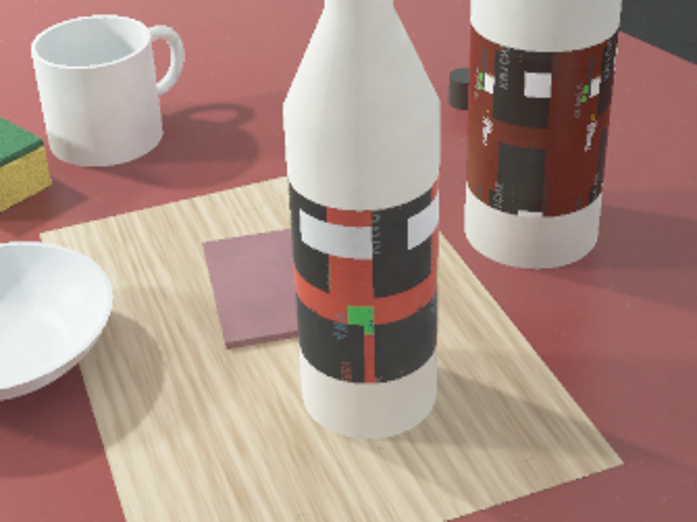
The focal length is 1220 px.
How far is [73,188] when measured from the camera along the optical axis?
88.0 cm

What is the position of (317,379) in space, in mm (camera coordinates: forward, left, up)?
(659, 17, -63)

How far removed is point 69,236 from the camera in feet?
2.72

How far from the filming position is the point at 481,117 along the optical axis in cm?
74.5

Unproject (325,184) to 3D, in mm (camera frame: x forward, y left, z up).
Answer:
(575, 11, 37)

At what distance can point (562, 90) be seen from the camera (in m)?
0.71

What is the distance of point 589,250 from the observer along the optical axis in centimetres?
80.0

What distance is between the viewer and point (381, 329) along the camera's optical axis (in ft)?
2.05

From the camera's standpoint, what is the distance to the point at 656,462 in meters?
0.65

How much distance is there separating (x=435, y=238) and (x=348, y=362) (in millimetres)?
80

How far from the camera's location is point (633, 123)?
92.9 cm
